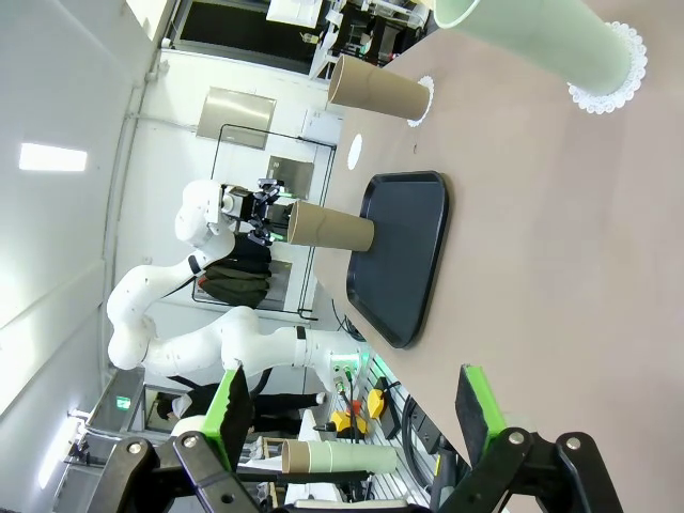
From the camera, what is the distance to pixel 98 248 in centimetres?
362.4

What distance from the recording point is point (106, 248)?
3.836 metres

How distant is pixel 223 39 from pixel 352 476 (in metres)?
4.574

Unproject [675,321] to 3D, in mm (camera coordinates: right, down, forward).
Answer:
(221, 35, 187)

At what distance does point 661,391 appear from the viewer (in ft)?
0.614

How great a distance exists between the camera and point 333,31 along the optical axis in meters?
2.719

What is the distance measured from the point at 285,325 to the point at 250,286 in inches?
29.97

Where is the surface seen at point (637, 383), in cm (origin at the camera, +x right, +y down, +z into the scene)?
(20.7, 8.0, 20.8)

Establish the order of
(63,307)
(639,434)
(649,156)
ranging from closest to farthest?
(639,434)
(649,156)
(63,307)

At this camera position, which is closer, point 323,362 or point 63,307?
point 323,362

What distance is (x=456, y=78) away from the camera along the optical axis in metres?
0.514

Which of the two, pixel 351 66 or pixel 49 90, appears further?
pixel 49 90

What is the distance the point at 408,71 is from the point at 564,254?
55.7 cm

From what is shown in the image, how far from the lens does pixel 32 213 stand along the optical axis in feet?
6.886

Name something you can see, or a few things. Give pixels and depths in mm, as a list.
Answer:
- mint cup [534, 37]: 212 mm

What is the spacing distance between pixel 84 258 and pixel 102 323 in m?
1.158

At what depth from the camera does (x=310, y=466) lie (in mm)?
721

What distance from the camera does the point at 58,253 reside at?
2.641m
